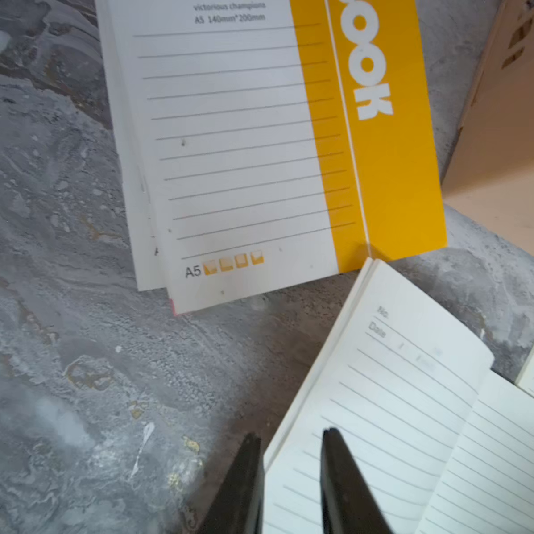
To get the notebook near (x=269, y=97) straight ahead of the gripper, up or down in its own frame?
Up.
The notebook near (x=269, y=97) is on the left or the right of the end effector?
Left.
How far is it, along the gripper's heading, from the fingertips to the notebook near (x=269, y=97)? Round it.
0.12 m.
